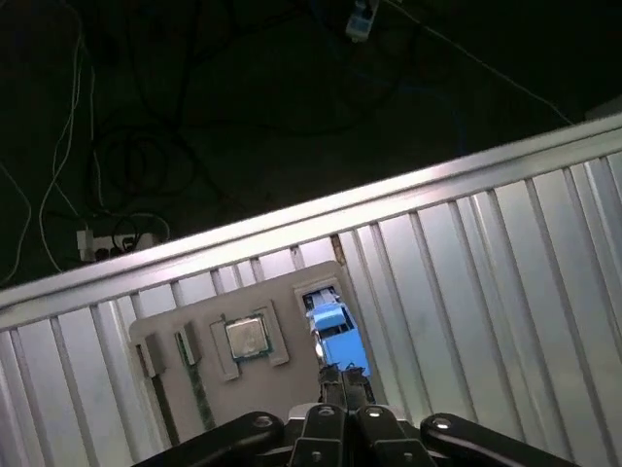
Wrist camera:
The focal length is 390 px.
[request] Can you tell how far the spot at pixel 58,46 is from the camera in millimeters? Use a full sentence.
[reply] From the viewpoint of this photo, the spot at pixel 58,46 is 1193 millimetres away.
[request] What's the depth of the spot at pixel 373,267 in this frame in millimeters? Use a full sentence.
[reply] Relative to the camera, the spot at pixel 373,267 sits at a depth of 368 millimetres.
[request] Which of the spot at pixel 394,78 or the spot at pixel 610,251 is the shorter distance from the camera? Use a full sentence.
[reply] In this photo, of the spot at pixel 394,78 and the spot at pixel 610,251, the one closer to the camera is the spot at pixel 610,251.
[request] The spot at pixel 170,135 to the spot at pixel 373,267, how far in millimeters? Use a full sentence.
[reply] The actual distance between the spot at pixel 170,135 and the spot at pixel 373,267 is close to 1018 millimetres.
